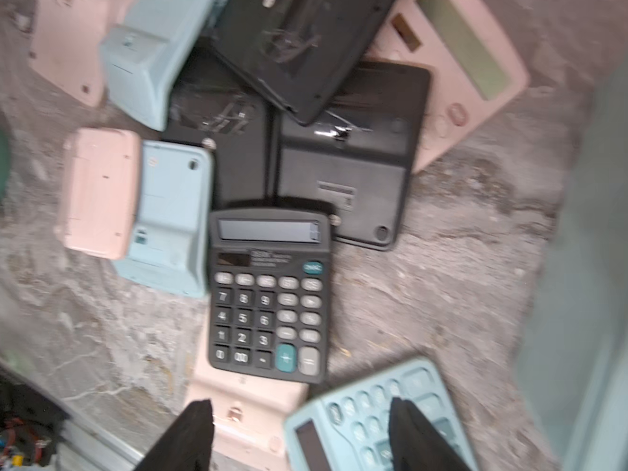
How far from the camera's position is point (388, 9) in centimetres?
23.5

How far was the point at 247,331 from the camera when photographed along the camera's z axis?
11.72 inches

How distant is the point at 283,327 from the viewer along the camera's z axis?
290 mm

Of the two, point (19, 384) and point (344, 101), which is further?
point (19, 384)

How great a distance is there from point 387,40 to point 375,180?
0.111 meters

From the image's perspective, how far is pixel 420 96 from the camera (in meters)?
0.246

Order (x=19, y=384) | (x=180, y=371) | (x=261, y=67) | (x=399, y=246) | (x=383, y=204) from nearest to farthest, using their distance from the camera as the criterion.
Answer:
(x=261, y=67), (x=383, y=204), (x=399, y=246), (x=180, y=371), (x=19, y=384)

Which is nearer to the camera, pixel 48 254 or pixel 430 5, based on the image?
pixel 430 5

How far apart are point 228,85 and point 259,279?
0.557 feet

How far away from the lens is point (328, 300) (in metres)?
0.287

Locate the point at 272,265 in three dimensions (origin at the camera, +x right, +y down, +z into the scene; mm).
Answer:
(-40, 26, 296)

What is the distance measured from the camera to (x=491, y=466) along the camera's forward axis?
0.283 metres

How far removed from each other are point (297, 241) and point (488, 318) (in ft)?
0.587

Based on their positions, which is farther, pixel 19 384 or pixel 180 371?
pixel 19 384

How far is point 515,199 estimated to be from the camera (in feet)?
0.908

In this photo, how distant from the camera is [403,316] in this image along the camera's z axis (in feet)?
0.975

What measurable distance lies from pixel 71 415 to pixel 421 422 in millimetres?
468

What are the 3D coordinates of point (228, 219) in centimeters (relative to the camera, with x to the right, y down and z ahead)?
(-8.2, -1.4, 29.9)

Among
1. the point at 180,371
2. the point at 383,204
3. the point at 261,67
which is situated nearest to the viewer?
the point at 261,67

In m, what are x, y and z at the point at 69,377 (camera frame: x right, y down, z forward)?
(-0.300, 0.162, 0.377)

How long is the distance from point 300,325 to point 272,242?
0.076 meters

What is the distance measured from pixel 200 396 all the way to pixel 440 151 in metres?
0.308

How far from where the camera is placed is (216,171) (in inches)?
12.20
